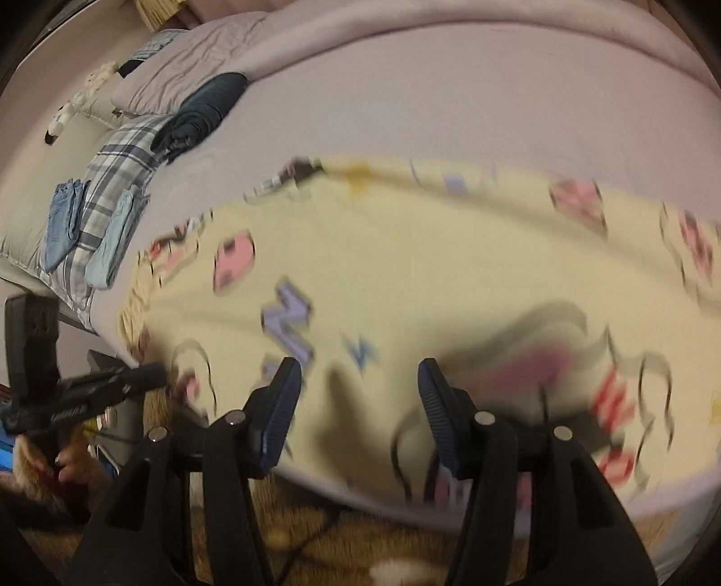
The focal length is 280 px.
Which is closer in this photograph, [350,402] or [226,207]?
[350,402]

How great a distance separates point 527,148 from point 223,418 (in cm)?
24.7

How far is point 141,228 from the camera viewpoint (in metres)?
0.42

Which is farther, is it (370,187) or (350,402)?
(370,187)

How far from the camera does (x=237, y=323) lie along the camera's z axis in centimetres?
19.4

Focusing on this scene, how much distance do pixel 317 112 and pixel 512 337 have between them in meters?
0.34

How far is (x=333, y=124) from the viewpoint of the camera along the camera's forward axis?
26.8 cm

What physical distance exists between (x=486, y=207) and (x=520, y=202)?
24 mm

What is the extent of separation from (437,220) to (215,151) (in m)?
0.42

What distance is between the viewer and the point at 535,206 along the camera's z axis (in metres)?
0.14

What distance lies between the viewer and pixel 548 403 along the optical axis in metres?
0.10

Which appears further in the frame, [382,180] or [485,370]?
[382,180]

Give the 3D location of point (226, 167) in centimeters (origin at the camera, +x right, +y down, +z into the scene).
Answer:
(-19.5, -17.9, 33.1)

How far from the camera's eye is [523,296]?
12.9 cm

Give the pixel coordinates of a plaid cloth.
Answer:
(113, 180)

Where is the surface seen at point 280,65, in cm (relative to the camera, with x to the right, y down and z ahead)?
(-19.3, -53.0, 46.1)

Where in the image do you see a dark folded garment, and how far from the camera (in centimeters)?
(203, 113), 40.9 centimeters

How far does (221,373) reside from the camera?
0.596ft

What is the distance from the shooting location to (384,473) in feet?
0.40
